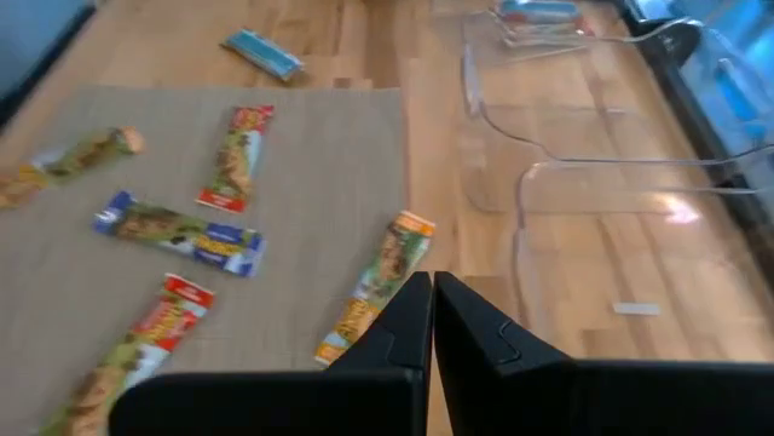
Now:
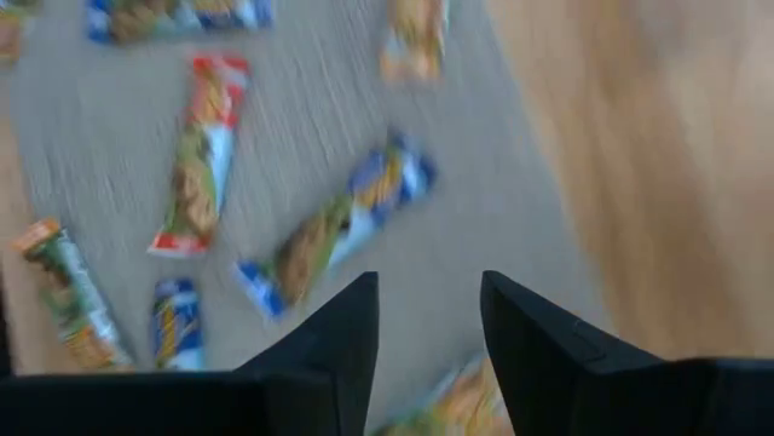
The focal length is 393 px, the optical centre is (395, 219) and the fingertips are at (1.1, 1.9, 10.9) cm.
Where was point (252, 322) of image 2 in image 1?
out of view
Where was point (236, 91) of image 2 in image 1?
[191, 319]
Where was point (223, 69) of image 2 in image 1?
[189, 296]
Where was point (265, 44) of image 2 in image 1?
[238, 288]
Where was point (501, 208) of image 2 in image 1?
out of view
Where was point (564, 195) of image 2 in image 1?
out of view
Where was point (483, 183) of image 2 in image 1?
out of view
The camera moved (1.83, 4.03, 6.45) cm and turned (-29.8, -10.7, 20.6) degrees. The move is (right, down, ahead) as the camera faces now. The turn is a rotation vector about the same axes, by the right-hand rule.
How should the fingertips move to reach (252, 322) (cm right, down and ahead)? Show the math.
Match in image 1: out of view, so can't triangulate
Depth ~ 26.0 cm
Right of the camera = (x - centre x) * depth / focal length = (252 - 395) * 26.0 / 393 = -9.5 cm
Down from the camera = (y - centre y) * depth / focal length = (322 - 219) * 26.0 / 393 = 6.8 cm
From the fingertips = (right, down, depth) - fingertips = (-9.5, 6.8, 26.0) - (1.1, 1.9, 10.9) = (-10.6, 4.9, 15.1) cm
Between the fingers? no
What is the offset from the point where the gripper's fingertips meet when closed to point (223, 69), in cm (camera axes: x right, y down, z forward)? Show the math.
Match in image 1: (189, 296)
Lens distortion: small
Corrected for the turn = (189, 296) rotated by (29.8, 10.7, -20.6) degrees = (277, 144)
Shift in y = 144 - 69 = 75 px
Pixels from centre = 144 - 219 = -75 px
Depth = (focal length * move down - pixels from centre * move ahead) / shift = (393 * 4.03 - (-75) * 6.45) / 75 = (1583.79 - (-483.75)) / 75 = 2067.54 / 75 = 27.6 cm
Right of the camera ~ -12.2 cm
Down from the camera ~ -10.5 cm
From the fingertips = (right, down, depth) - fingertips = (-12.2, -10.5, 27.6) - (1.1, 1.9, 10.9) = (-13.3, -12.4, 16.7) cm
Between the fingers? no
